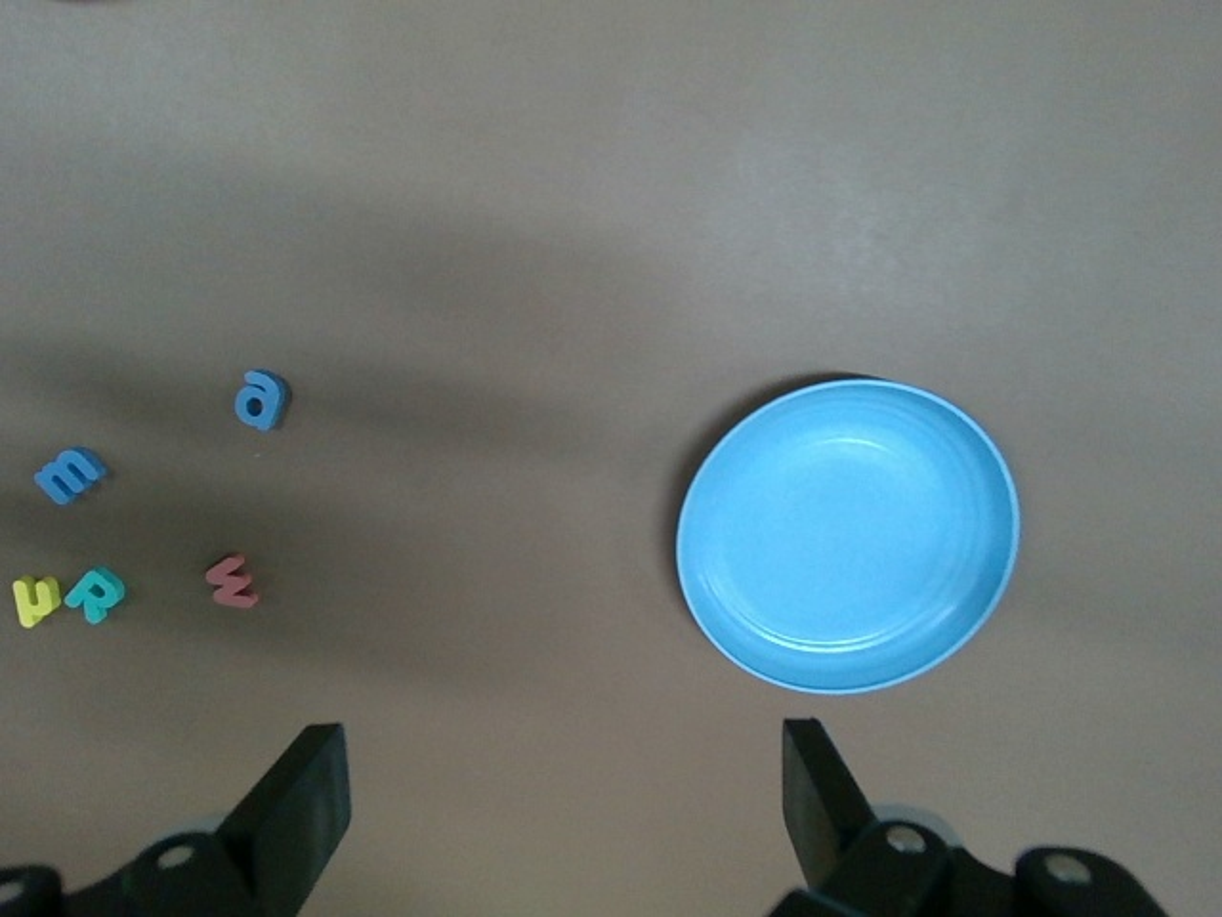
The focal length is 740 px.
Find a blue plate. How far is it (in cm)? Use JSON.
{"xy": [850, 516], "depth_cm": 44.6}
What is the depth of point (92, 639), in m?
0.488
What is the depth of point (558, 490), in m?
0.450
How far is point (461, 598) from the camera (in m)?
0.472
